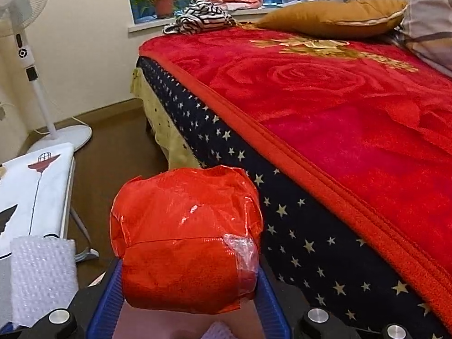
required jaw opening for the red plastic bag (cm)	6.4
the red plastic bag distance from lens (cm)	11.4
